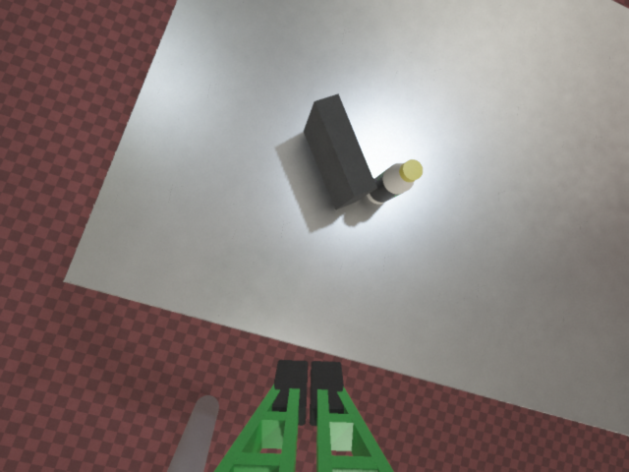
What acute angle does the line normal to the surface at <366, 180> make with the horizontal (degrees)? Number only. 90
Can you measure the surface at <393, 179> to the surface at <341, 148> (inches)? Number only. 3.5
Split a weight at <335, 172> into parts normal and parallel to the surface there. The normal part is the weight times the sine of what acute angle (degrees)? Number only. 0
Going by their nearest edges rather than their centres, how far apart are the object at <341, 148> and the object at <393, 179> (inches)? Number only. 1.0
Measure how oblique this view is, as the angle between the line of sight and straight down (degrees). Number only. 12
